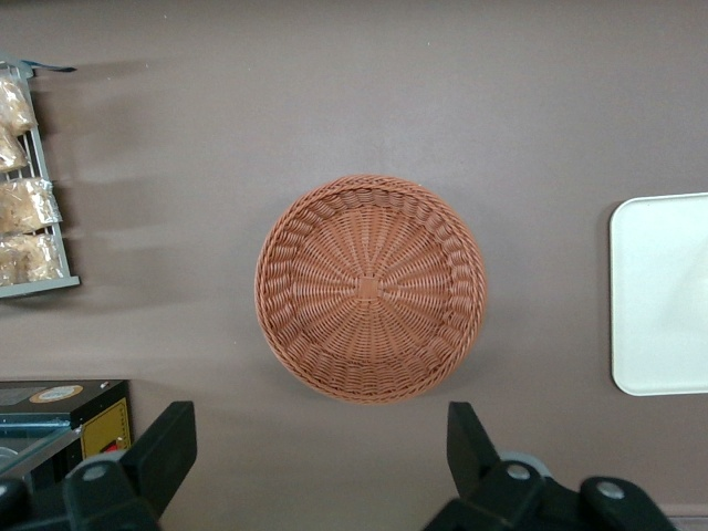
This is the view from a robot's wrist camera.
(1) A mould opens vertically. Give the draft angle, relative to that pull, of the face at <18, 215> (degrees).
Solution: approx. 82 deg
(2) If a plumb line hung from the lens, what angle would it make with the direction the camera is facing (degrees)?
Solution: approx. 7 deg
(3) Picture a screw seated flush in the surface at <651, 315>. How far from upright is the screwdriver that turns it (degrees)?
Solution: approx. 0 deg
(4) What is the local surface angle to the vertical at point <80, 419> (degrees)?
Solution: approx. 0 deg
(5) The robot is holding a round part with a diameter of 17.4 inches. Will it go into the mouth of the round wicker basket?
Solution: no
